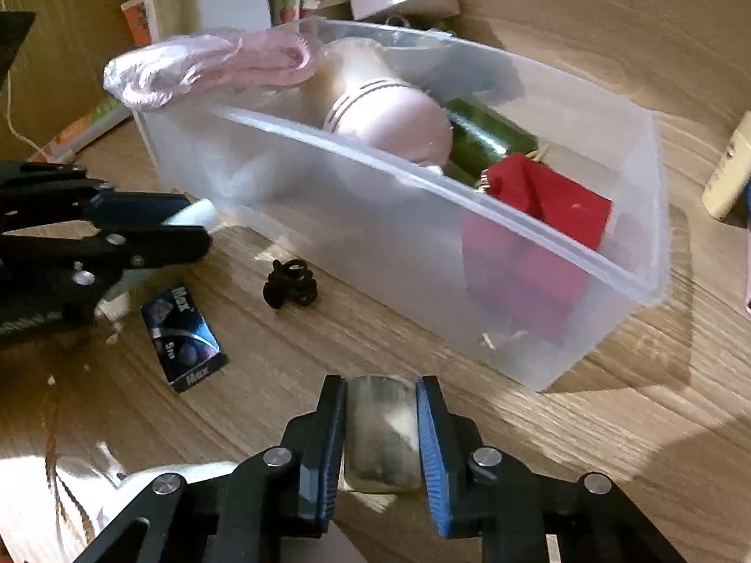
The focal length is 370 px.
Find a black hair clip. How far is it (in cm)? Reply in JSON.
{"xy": [292, 284], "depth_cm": 14.9}
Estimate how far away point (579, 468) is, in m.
0.112
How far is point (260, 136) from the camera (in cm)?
11.7
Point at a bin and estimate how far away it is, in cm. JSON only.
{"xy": [591, 284], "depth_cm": 8.0}
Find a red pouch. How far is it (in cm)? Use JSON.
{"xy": [549, 201], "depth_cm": 15.3}
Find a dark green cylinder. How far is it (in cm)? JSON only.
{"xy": [487, 139], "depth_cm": 17.6}
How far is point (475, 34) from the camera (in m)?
0.272
